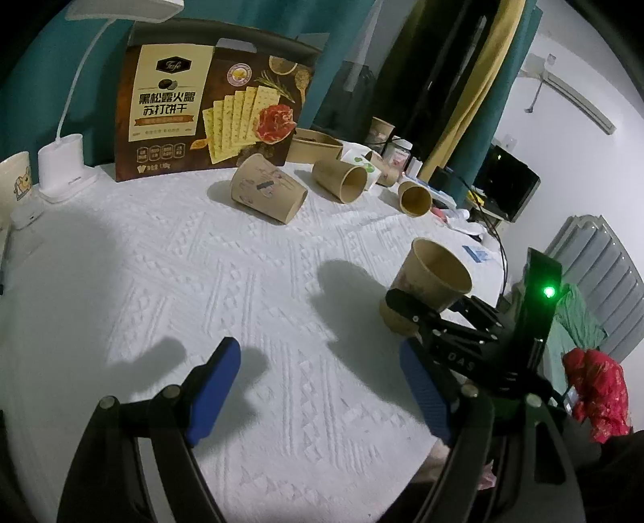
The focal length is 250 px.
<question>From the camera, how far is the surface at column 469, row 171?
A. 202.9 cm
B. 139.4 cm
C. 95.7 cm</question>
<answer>C</answer>
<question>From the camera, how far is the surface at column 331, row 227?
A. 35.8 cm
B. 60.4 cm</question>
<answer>A</answer>
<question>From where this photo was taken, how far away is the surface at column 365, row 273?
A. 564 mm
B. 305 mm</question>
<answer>B</answer>
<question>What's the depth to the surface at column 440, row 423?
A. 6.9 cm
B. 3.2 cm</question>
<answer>A</answer>
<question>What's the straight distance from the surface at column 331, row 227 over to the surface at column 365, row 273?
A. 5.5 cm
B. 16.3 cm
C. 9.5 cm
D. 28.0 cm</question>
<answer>C</answer>
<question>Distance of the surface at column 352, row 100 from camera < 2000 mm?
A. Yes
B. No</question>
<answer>A</answer>
